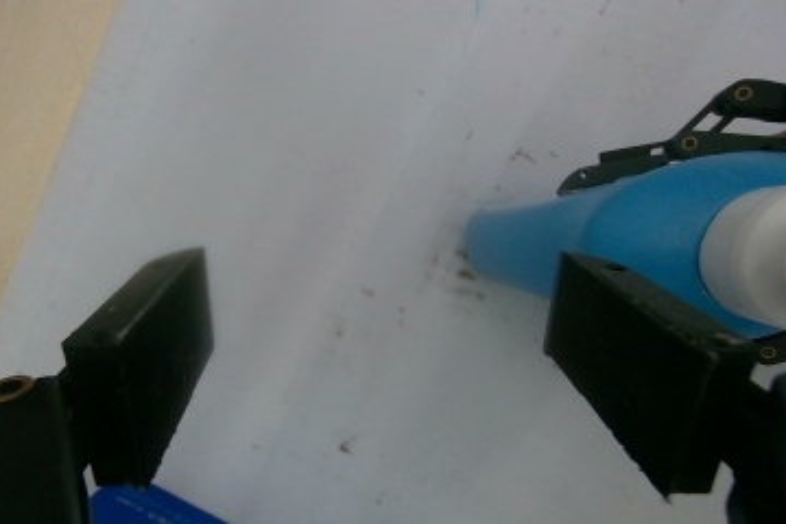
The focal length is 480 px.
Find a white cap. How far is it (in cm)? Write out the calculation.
Pixel: (747, 245)
Edge pixels: (746, 193), (746, 317)
Apparent size = 317 - 193 = 124 px
Actual size ~ 2.9 cm
Distance = focal length * actual size / apparent size = 480 * 2.9 / 124 = 11.2 cm
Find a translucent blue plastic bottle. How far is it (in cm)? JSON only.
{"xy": [636, 221], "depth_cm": 12.7}
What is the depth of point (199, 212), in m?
0.298
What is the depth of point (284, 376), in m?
0.304
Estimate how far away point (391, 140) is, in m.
0.287
